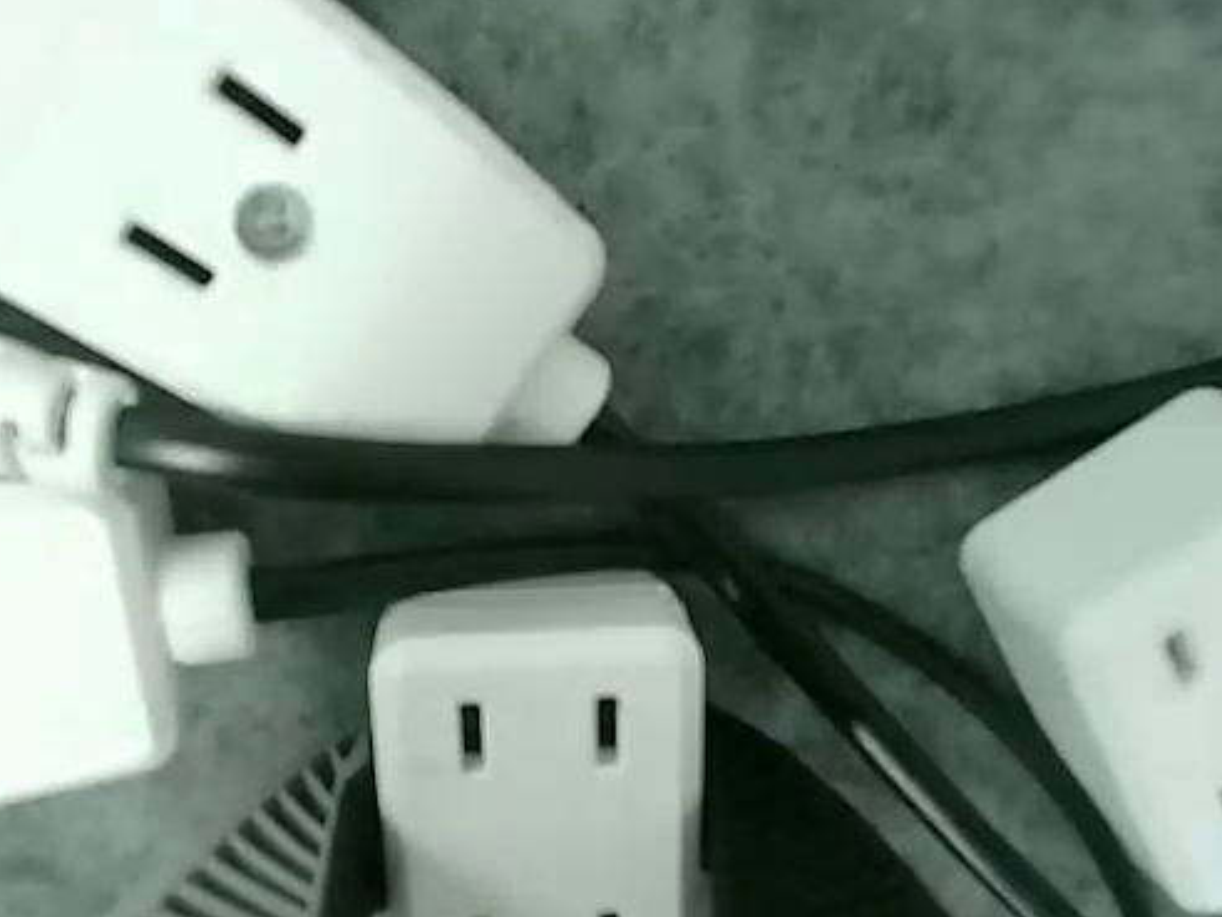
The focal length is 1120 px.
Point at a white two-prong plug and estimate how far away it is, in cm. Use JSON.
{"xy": [537, 709], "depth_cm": 9.8}
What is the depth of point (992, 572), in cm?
11.2
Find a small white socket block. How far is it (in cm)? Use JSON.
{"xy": [1161, 590], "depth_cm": 9.8}
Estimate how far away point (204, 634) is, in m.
0.096
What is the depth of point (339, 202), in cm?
7.9
